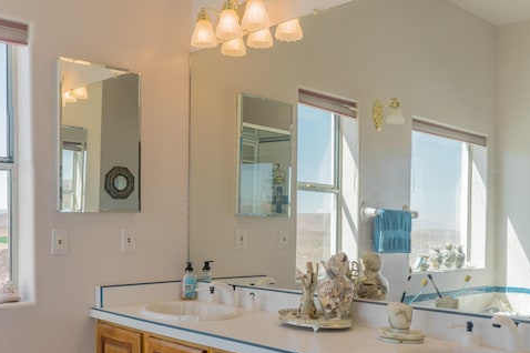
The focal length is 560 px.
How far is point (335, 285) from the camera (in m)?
2.072
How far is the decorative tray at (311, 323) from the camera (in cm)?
203.3
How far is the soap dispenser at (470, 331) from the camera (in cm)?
174.5
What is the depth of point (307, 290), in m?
2.154
